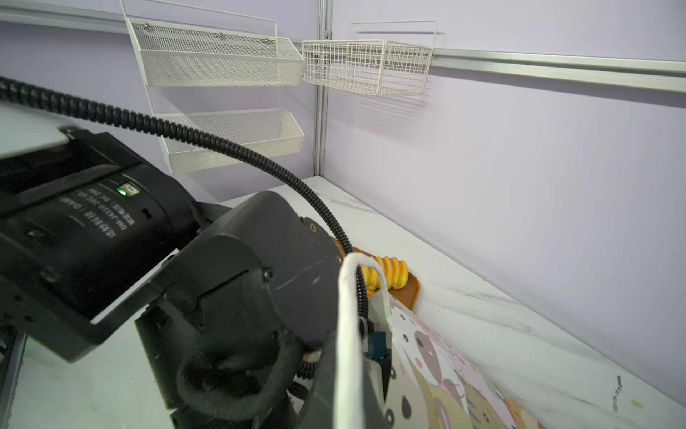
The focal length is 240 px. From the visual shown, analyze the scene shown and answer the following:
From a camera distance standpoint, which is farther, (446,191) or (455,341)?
(446,191)

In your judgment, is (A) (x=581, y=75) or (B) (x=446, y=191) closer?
(A) (x=581, y=75)

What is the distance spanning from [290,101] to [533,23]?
0.61m

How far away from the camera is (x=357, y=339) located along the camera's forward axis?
3.27 inches

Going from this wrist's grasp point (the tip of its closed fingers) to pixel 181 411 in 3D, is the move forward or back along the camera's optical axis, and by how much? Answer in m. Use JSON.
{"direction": "forward", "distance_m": 0.020}

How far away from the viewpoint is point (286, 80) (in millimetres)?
616

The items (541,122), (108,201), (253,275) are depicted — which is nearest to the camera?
(253,275)

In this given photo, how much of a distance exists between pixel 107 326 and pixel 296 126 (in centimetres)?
64.5

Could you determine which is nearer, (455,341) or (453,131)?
(455,341)

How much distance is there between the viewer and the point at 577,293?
43.0 centimetres

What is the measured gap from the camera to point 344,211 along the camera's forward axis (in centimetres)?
71.9

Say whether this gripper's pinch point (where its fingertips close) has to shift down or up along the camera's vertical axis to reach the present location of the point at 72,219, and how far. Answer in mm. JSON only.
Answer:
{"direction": "up", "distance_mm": 45}

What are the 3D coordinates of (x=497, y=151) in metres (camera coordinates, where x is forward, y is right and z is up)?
(0.472, 0.313, 0.102)

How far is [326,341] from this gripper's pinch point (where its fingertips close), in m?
0.007

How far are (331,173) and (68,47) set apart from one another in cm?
69.1

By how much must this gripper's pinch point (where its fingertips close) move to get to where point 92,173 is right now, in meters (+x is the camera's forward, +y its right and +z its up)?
(0.025, -0.121, 0.066)

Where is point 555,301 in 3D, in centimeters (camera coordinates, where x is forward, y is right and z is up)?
(45.8, 41.4, -17.0)

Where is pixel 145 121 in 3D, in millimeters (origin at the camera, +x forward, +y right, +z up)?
(96, -77, 32)

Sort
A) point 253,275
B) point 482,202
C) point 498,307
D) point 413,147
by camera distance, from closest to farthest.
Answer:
point 253,275
point 498,307
point 482,202
point 413,147

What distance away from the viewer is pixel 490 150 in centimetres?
48.3

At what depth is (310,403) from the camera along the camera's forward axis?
63 mm

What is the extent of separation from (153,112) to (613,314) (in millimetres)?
983

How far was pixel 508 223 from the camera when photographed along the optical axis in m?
0.49

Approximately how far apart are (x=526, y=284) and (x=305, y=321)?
0.57m

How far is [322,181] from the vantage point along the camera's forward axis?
0.87m

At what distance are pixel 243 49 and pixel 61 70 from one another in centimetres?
35.7

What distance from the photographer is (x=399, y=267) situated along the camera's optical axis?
478 mm
